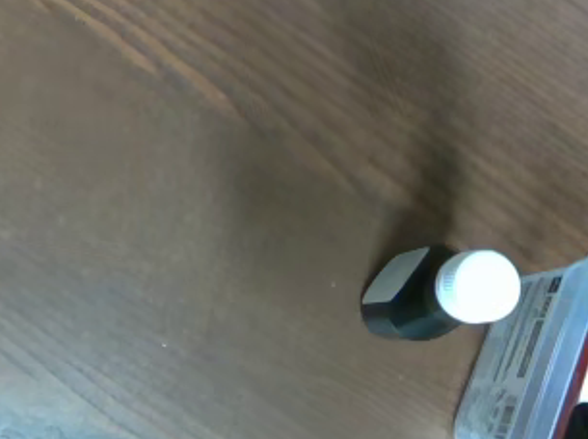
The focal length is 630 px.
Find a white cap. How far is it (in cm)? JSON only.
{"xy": [479, 276], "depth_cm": 25.7}
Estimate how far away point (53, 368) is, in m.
0.337
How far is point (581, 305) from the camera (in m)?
0.282
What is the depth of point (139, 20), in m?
0.376
